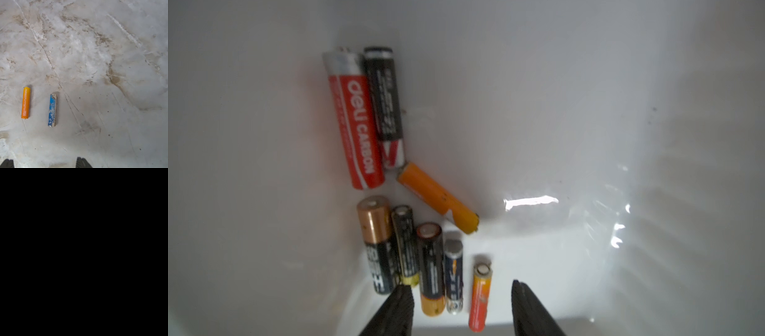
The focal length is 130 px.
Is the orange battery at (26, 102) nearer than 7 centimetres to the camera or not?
no
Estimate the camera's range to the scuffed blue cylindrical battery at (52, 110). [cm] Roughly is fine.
17 centimetres
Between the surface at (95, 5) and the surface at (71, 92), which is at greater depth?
the surface at (95, 5)
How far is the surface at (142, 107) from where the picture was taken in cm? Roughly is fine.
21 centimetres
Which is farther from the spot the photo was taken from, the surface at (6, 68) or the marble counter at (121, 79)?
the marble counter at (121, 79)
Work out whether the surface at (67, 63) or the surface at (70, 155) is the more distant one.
the surface at (67, 63)
